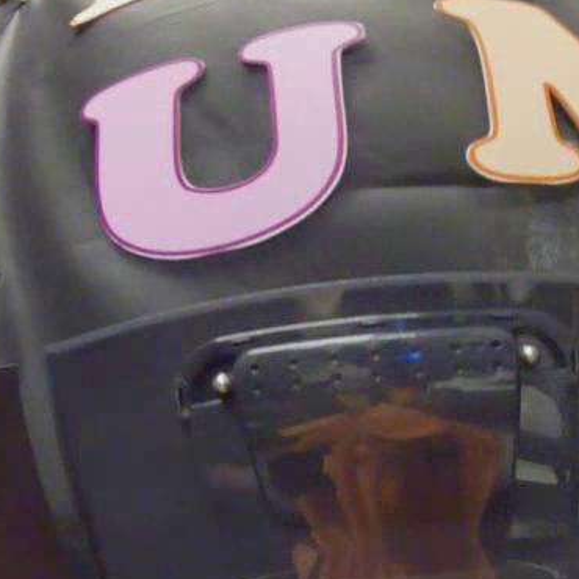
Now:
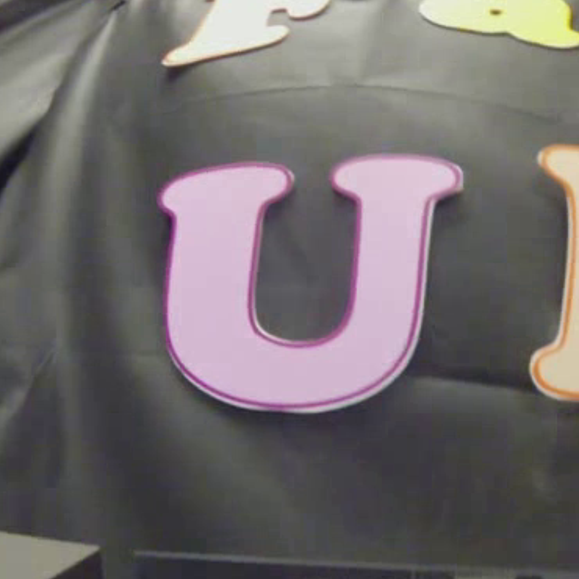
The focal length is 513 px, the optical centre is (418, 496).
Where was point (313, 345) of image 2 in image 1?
[244, 184]
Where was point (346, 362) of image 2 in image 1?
[280, 190]
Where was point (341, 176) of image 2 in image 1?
[248, 51]
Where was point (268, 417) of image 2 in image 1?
[212, 261]
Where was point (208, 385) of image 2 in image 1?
[149, 249]
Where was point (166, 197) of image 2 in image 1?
[87, 110]
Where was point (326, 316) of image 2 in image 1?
[252, 159]
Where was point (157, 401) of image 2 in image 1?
[101, 280]
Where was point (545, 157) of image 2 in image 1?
[440, 3]
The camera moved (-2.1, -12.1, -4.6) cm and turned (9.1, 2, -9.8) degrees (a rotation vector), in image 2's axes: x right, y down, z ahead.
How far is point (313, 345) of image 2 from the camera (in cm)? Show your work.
Match in image 1: (244, 184)
Lens distortion: too large to triangulate
Estimated depth: about 44.2 cm
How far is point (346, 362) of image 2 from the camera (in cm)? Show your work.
Match in image 1: (280, 190)
Lens distortion: too large to triangulate
Estimated depth: about 44.4 cm
